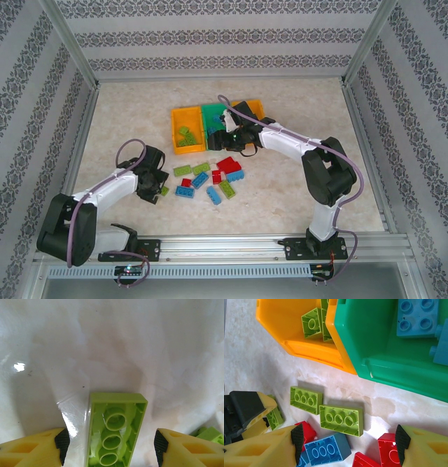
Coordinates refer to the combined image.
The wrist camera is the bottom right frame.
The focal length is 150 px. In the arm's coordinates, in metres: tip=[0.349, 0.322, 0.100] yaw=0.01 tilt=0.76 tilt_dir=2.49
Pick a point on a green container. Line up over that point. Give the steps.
Green container: at (371, 326)
Where the gripper would land: (397, 406)
Error right in the picture ≈ -0.004 m
Error up in the picture ≈ 0.075 m
Picture right, in the arm's axes = (cos(yaw), sin(yaw)) = (cos(0.01), sin(0.01)) = (1.000, 0.010)
Picture up, in the arm's axes = (-sin(yaw), cos(yaw)) = (-0.010, 1.000)
Move = error right * picture right + error up * picture up = -0.004 * (1.000, 0.010) + 0.075 * (-0.010, 1.000) = (-0.005, 0.075) m
Goal = tip + move = (0.349, 0.322) + (-0.005, 0.075) = (0.344, 0.397) m
Length of the move = sqrt((-0.005)^2 + 0.075^2) = 0.075 m
Lined up before the move (within 0.02 m)? 0.075 >= 0.02, so no
